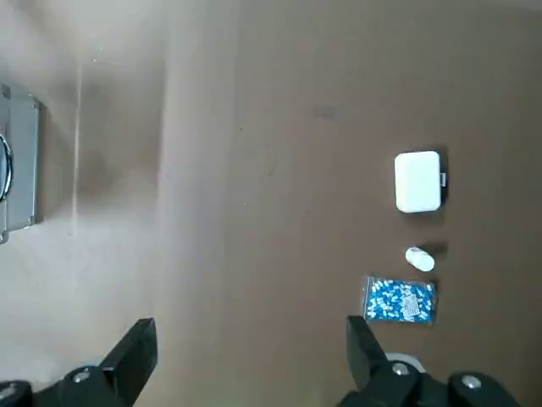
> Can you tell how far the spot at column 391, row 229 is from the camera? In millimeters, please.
It's roughly 636 millimeters from the lens.
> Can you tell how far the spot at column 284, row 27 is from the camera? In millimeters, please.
It's roughly 595 millimeters from the lens.
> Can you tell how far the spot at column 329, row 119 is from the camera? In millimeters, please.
It's roughly 613 millimeters from the lens.
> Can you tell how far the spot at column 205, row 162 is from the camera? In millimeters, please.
It's roughly 624 millimeters from the lens.
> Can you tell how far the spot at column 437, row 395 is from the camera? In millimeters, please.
It's roughly 92 millimeters from the lens.
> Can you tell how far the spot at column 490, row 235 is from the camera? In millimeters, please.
It's roughly 635 millimeters from the lens.
